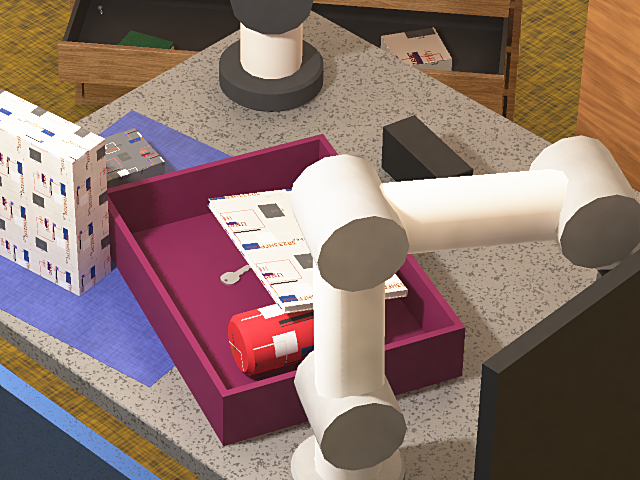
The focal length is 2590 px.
**For this image, determine the depth of the box at [52, 196].**
approx. 303 cm

**what is distance of the key at [234, 276] to the camera**
approx. 313 cm

**Which lies at the greater depth: the surface at [169, 195] or the surface at [577, 129]?**
the surface at [577, 129]

